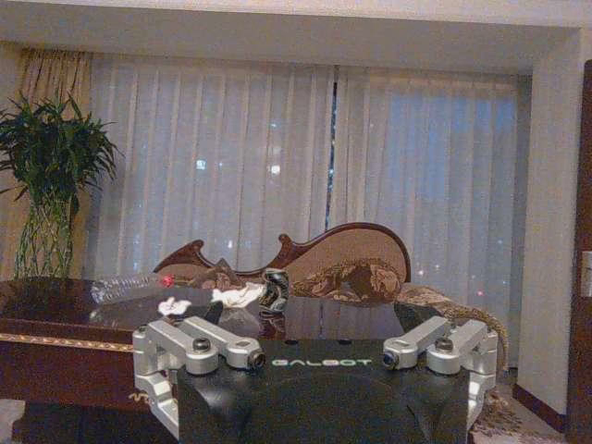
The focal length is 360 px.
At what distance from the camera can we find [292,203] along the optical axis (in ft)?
9.815

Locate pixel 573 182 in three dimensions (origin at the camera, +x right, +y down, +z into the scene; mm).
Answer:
(1583, -235, 2020)

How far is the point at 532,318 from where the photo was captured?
2298 millimetres

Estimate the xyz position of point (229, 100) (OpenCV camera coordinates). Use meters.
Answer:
(-0.521, -1.041, 3.030)

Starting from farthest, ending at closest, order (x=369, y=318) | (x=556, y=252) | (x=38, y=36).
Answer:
(x=38, y=36), (x=556, y=252), (x=369, y=318)

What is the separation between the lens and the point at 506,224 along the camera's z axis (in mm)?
2914

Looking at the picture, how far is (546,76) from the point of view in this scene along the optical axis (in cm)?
232.0

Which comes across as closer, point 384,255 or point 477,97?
point 384,255

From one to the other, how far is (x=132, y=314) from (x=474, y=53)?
2690 millimetres

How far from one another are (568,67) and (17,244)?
404.9cm

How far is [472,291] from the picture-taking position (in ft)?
9.521

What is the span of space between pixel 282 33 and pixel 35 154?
1715 mm

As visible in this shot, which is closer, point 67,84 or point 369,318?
point 369,318

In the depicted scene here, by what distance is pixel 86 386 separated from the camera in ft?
2.169

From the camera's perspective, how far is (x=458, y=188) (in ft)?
9.706

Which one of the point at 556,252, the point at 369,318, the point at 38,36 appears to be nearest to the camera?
the point at 369,318

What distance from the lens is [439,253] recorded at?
2.936 m

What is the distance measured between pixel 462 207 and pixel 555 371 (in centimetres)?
132.9

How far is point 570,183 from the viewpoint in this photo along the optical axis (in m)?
2.037

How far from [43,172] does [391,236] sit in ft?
7.207

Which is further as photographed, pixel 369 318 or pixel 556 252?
pixel 556 252

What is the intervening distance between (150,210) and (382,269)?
1998 mm

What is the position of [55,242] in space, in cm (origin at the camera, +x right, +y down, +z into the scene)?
(-154.8, 12.1, 234.4)
